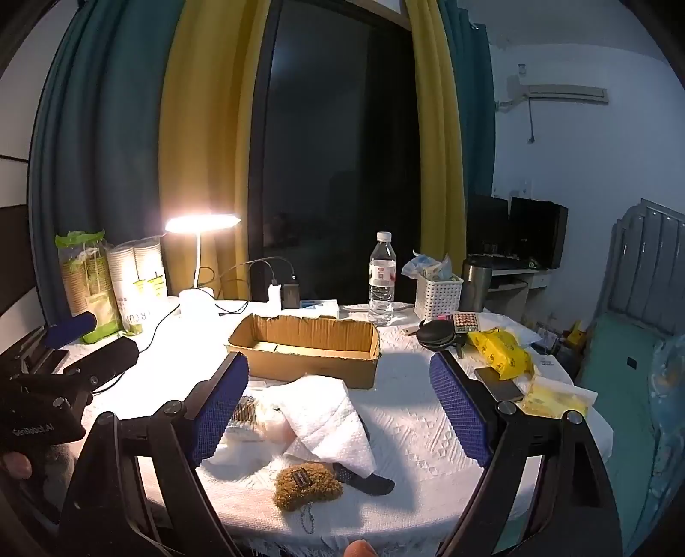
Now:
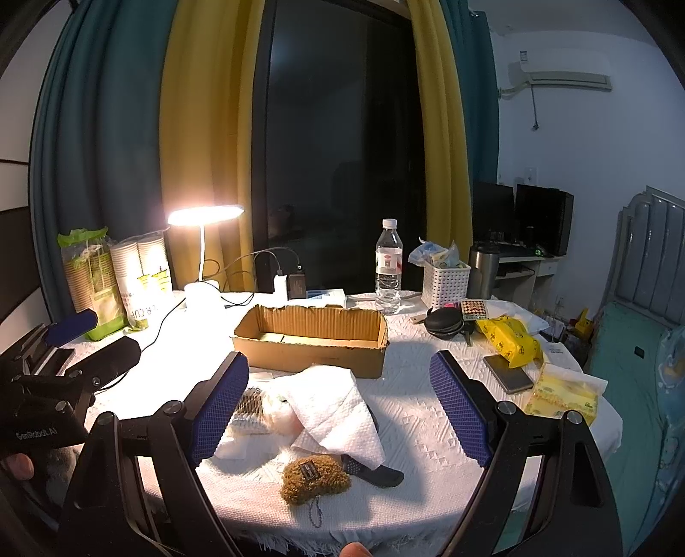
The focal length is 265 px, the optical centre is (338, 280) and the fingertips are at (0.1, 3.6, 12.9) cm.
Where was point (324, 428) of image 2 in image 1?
[316, 437]
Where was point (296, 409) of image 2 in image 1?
[289, 418]
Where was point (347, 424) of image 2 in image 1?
[338, 433]
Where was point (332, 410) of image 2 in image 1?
[324, 419]
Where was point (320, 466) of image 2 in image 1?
[312, 473]
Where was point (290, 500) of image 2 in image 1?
[282, 506]
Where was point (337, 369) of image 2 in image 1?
[329, 379]
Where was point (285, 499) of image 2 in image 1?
[277, 506]
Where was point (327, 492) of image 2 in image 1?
[319, 499]
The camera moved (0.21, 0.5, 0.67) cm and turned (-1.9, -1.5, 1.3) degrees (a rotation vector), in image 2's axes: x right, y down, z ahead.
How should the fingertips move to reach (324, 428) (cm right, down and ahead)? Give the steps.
Same point in image 1: (316, 437)
Lens distortion: too large to triangulate
Depth by eye ≈ 28.8 cm
Right of the camera ≈ -1.8 cm
Down from the camera ≈ 18.3 cm
From the fingertips = (right, down, depth) − fingertips = (-1.8, 18.3, 28.8) − (0.1, 3.6, 12.9) = (-1.9, 14.7, 15.9) cm
Between the fingers? no
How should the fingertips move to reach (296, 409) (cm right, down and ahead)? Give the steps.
Same point in image 1: (289, 418)
Lens distortion: too large to triangulate
Depth by eye ≈ 30.6 cm
Right of the camera ≈ -5.3 cm
Down from the camera ≈ 16.5 cm
From the fingertips = (right, down, depth) − fingertips = (-5.3, 16.5, 30.6) − (0.1, 3.6, 12.9) = (-5.4, 12.9, 17.7) cm
Between the fingers? no
